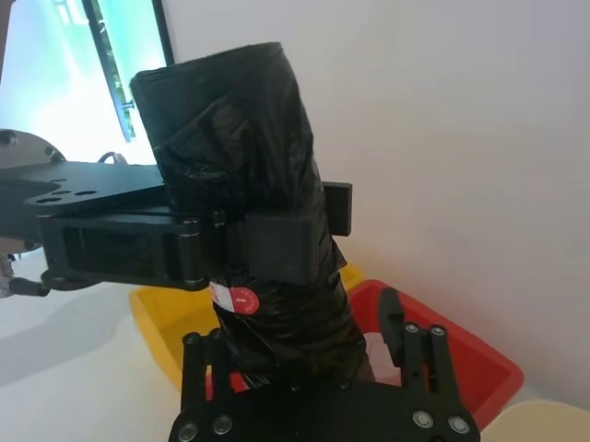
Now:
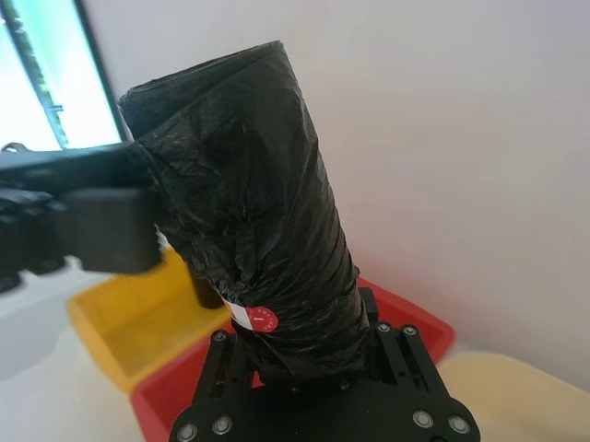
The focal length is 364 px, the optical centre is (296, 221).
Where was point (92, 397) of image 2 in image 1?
[147, 388]
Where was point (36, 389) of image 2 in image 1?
[98, 372]
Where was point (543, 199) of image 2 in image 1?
out of view
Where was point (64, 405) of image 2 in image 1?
[122, 392]
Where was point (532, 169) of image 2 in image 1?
out of view
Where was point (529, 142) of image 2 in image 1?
out of view
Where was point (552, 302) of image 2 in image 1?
out of view
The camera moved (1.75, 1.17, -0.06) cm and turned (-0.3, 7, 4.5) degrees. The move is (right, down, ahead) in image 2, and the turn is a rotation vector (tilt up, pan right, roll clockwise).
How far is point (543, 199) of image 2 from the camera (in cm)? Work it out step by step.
Match in image 1: out of view, so can't triangulate
Depth by eye ≈ 28.1 cm
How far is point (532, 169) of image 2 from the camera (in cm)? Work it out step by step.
Match in image 1: out of view, so can't triangulate
Depth by eye ≈ 27.8 cm
